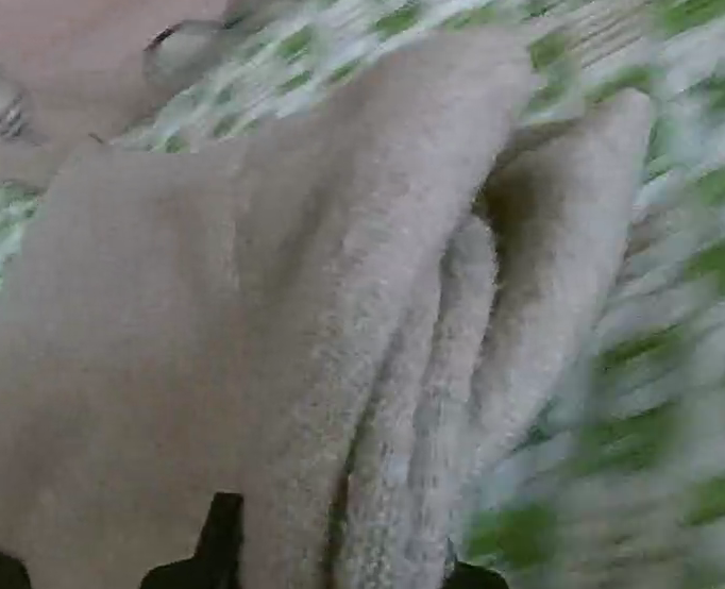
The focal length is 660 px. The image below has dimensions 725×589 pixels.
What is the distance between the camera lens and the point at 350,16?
0.367 m

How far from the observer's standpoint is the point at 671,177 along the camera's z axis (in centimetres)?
19.6

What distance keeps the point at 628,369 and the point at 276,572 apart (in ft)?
0.443

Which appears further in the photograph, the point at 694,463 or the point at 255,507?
the point at 694,463

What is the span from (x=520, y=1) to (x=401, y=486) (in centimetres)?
26.3

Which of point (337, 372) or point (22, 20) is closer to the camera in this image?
point (337, 372)

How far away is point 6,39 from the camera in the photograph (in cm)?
49.2

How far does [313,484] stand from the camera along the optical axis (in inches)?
3.77

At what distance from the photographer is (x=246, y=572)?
0.303 feet

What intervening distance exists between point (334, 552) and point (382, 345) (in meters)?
0.034

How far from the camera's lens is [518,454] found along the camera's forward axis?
0.666 ft

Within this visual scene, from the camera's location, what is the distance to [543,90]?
9.88 inches

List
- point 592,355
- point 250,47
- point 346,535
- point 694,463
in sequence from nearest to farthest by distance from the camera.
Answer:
point 346,535
point 694,463
point 592,355
point 250,47

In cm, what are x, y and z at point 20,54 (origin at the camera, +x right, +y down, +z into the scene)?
(-30.4, -22.4, 51.1)

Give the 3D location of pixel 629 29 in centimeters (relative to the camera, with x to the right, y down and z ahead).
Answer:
(10.3, -10.2, 22.2)

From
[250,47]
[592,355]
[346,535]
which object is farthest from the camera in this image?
[250,47]

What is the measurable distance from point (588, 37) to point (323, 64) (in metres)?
0.179

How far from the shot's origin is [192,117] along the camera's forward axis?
487mm

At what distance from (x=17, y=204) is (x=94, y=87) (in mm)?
258

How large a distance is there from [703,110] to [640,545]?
0.448 feet

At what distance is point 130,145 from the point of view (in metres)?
0.576

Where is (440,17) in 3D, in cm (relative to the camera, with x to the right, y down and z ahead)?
(4.1, -14.3, 31.7)
